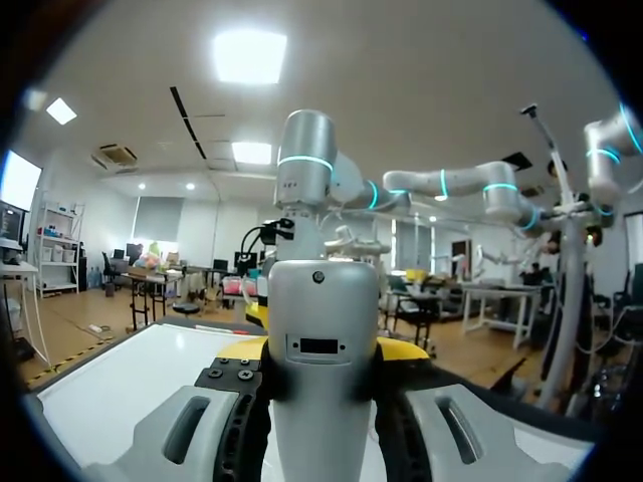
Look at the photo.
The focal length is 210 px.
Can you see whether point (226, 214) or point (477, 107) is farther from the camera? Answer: point (226, 214)
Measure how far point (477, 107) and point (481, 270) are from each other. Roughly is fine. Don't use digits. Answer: two hundred seventy-one centimetres
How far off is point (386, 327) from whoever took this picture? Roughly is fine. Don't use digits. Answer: two hundred thirty-two centimetres
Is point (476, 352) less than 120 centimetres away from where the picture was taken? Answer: no
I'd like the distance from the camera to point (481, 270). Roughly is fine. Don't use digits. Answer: three hundred four centimetres
